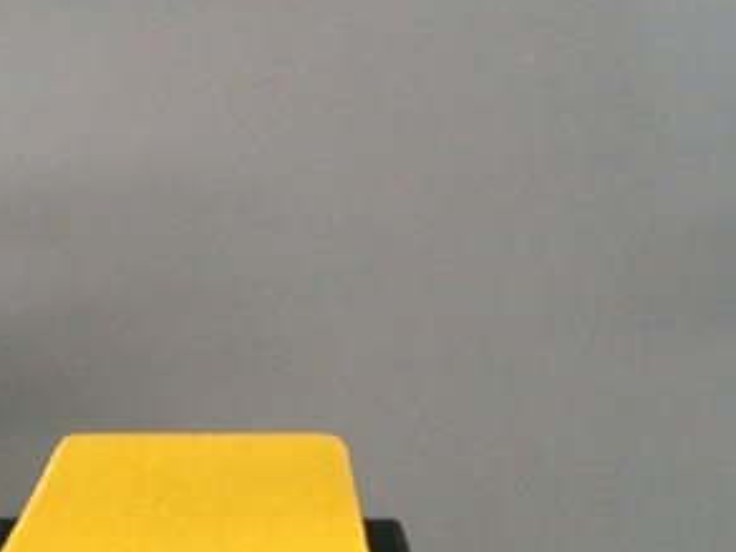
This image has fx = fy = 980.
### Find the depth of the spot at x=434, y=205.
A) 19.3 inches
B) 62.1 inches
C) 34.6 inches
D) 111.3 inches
A)

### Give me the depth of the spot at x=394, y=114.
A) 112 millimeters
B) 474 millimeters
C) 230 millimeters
B)

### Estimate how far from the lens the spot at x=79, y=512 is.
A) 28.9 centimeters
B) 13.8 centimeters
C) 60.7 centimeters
B)

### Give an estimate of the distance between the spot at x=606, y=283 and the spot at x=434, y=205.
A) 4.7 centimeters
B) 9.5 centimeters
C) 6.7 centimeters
B)

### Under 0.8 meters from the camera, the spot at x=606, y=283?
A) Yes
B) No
A)

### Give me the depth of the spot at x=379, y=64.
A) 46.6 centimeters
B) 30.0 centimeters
A)

